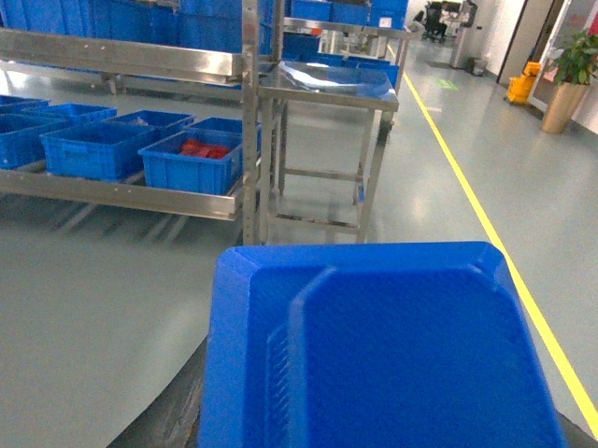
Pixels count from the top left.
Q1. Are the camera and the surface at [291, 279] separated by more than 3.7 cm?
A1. Yes.

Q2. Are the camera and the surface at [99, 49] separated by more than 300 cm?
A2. No.

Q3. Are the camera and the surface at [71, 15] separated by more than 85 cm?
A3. Yes.

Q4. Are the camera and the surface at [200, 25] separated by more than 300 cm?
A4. No.

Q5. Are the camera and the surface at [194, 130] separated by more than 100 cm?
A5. Yes.

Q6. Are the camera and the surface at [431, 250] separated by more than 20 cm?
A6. No.

